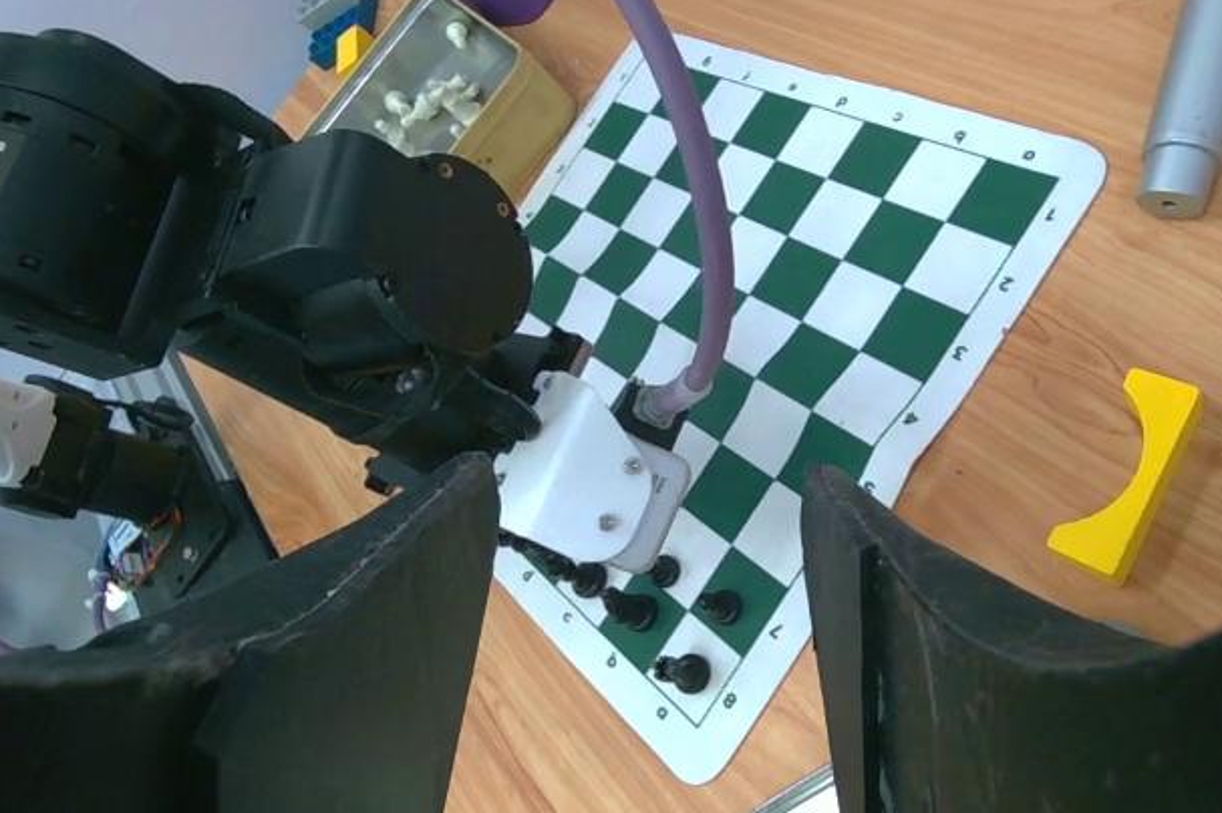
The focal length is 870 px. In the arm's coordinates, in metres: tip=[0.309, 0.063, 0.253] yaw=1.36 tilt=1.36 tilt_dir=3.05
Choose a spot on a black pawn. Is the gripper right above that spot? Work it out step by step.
Black pawn: at (685, 671)
Spot straight below the gripper: (961, 654)
Error right in the picture ≈ -0.119 m
Error up in the picture ≈ 0.000 m
Picture right, in the arm's axes = (cos(yaw), sin(yaw)) = (cos(1.36), sin(1.36)) = (0.209, 0.978)
Picture up, in the arm's axes = (-sin(yaw), cos(yaw)) = (-0.978, 0.209)
Move = error right × picture right + error up × picture up = -0.119 × (0.209, 0.978) + 0.000 × (-0.978, 0.209) = (-0.025, -0.116) m
Target = tip + move = (0.309, 0.063) + (-0.025, -0.116) = (0.284, -0.053) m
Length of the move = √((-0.025)² + (-0.116)²) = 0.119 m
Lined up (within 0.02 m)? 0.119 ≥ 0.02, so no
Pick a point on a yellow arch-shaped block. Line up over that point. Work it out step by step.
Yellow arch-shaped block: at (1100, 540)
Spot straight below the gripper: (961, 654)
Error right in the picture ≈ 0.059 m
Error up in the picture ≈ 0.031 m
Picture right, in the arm's axes = (cos(yaw), sin(yaw)) = (cos(1.36), sin(1.36)) = (0.209, 0.978)
Picture up, in the arm's axes = (-sin(yaw), cos(yaw)) = (-0.978, 0.209)
Move = error right × picture right + error up × picture up = 0.059 × (0.209, 0.978) + 0.031 × (-0.978, 0.209) = (-0.018, 0.064) m
Target = tip + move = (0.309, 0.063) + (-0.018, 0.064) = (0.291, 0.127) m
Length of the move = √((-0.018)² + 0.064²) = 0.066 m
Lined up to begin with (within 0.02 m)? 0.066 ≥ 0.02, so no
